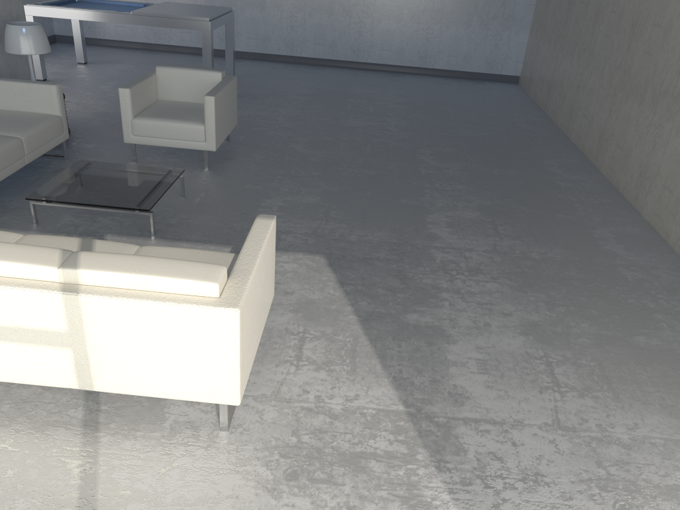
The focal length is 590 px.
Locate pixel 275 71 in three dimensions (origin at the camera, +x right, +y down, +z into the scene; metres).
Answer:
(-0.91, -2.60, 8.34)

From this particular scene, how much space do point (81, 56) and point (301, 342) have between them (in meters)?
6.62

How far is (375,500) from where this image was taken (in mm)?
2083

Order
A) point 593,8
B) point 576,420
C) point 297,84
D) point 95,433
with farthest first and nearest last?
point 297,84 → point 593,8 → point 576,420 → point 95,433

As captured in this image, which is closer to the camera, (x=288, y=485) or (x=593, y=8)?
(x=288, y=485)

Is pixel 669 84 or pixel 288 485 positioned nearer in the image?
pixel 288 485

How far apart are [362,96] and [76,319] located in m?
5.88

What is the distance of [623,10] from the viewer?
17.5ft

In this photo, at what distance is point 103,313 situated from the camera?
2060mm

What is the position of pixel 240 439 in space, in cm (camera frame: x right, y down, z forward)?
(-39, 72, 229)

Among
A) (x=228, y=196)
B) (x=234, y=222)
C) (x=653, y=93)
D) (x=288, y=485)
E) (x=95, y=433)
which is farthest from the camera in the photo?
(x=653, y=93)

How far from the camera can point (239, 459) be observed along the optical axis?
2.20 metres

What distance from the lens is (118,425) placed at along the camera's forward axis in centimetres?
230

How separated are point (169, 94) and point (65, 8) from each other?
2.44 metres

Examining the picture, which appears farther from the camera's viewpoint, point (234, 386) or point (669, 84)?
point (669, 84)

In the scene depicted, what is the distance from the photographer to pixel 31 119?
4370 mm

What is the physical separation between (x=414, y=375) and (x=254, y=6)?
738 cm

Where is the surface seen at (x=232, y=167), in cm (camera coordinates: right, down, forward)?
(-89, -73, 488)

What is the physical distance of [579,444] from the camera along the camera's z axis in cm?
239

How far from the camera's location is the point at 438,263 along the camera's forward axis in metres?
3.67

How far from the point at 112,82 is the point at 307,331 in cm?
544

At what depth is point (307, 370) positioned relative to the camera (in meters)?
2.67

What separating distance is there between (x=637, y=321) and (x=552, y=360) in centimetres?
73
